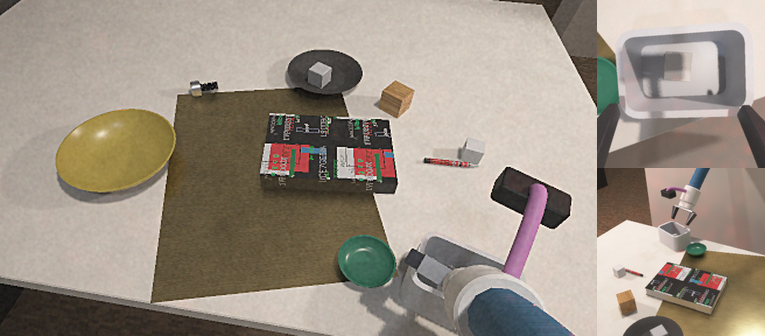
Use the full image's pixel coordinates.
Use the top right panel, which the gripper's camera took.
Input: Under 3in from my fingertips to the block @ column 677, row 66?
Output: Yes
